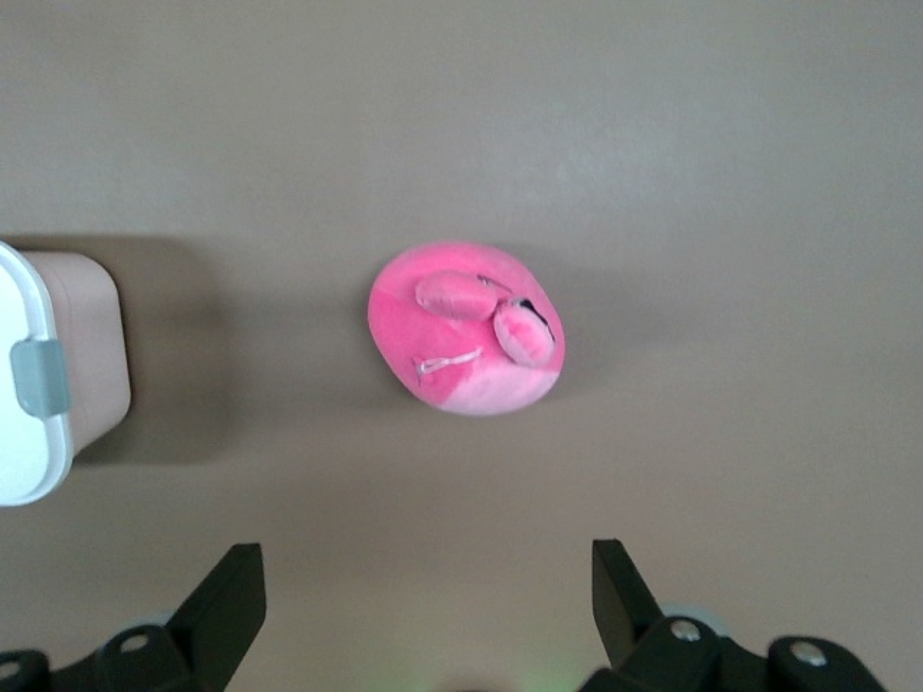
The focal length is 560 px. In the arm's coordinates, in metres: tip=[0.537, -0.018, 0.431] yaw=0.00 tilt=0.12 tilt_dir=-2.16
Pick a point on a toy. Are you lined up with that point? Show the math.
Toy: at (465, 329)
Where the gripper would land: (471, 347)
Error right in the image ≈ -0.005 m
Error up in the image ≈ 0.015 m
Image right, in the arm's axes = (cos(yaw), sin(yaw)) = (cos(0.00), sin(0.00)) = (1.000, 0.000)
Image up, in the arm's axes = (-sin(yaw), cos(yaw)) = (0.000, 1.000)
Move = error right · image right + error up · image up = -0.005 · (1.000, 0.000) + 0.015 · (0.000, 1.000) = (-0.005, 0.015) m
New position = tip + move = (0.537, -0.018) + (-0.005, 0.015) = (0.532, -0.003) m
Length of the move = √((-0.005)² + 0.015²) = 0.016 m
Lined up (within 0.02 m)? 0.016 < 0.02, so yes
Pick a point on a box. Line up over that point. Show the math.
Box: at (58, 375)
Where the gripper would land: (471, 347)
Error right in the image ≈ -0.309 m
Error up in the image ≈ -0.011 m
Image right, in the arm's axes = (cos(yaw), sin(yaw)) = (cos(0.00), sin(0.00)) = (1.000, 0.000)
Image up, in the arm's axes = (-sin(yaw), cos(yaw)) = (0.000, 1.000)
Move = error right · image right + error up · image up = -0.309 · (1.000, 0.000) + (-0.011) · (0.000, 1.000) = (-0.309, -0.011) m
New position = tip + move = (0.537, -0.018) + (-0.309, -0.011) = (0.228, -0.029) m
Length of the move = √((-0.309)² + (-0.011)²) = 0.309 m
Lined up before moving (within 0.02 m)? 0.309 ≥ 0.02, so no
